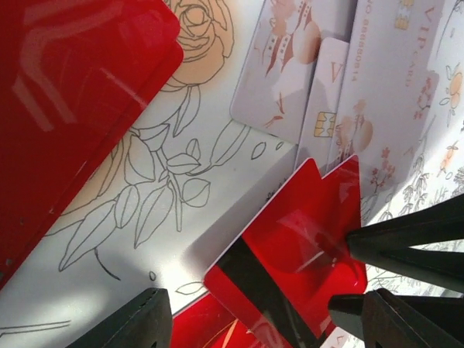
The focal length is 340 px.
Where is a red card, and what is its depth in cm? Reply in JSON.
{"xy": [286, 267], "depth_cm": 12.5}
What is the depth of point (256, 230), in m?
0.110
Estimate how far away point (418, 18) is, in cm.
13.6
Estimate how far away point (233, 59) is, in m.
0.088
